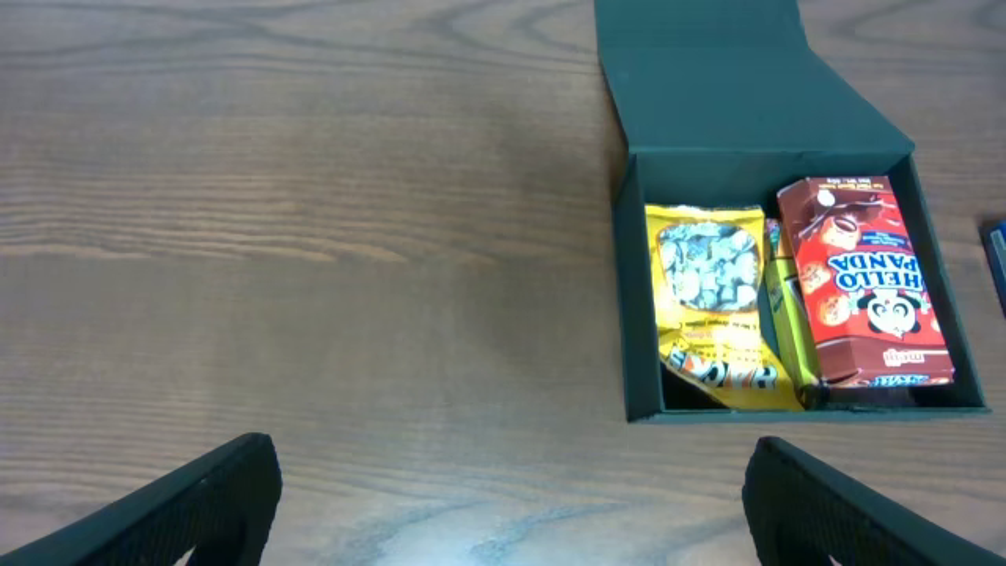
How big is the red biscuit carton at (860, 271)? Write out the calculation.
Physical span ≈ 14.4 cm
Endpoints: (835, 177), (891, 385)
Span in the image = √((891 - 835)² + (385 - 177)²) = 215 px
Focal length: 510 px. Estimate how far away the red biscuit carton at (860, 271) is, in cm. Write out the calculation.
Depth = focal length × physical span / span in the image = 510 × 14.4 / 215 = 34.2 cm
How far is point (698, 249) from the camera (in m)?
0.379
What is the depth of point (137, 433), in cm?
38.0
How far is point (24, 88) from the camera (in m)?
0.483
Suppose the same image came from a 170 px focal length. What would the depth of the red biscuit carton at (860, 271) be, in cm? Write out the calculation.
Depth = focal length × physical span / span in the image = 170 × 14.4 / 215 = 11.4 cm
